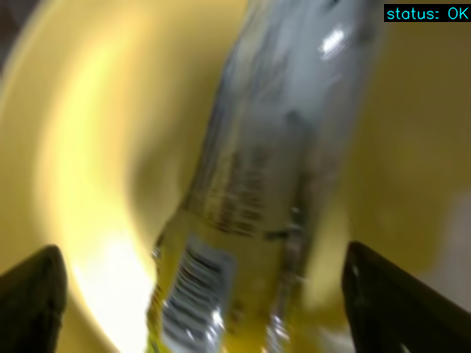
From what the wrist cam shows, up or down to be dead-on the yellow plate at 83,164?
Up

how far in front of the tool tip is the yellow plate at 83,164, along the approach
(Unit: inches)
1.4 inches

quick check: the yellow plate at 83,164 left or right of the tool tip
Left

